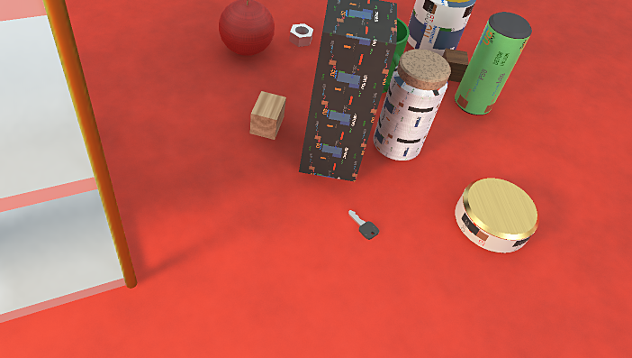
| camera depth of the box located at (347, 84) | 51.4 cm |
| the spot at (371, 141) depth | 67.2 cm |
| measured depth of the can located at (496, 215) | 57.6 cm |
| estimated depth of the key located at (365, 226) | 58.1 cm |
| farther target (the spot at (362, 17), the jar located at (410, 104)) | The jar located at (410, 104) |
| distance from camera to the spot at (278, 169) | 62.1 cm |
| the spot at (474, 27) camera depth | 87.4 cm |
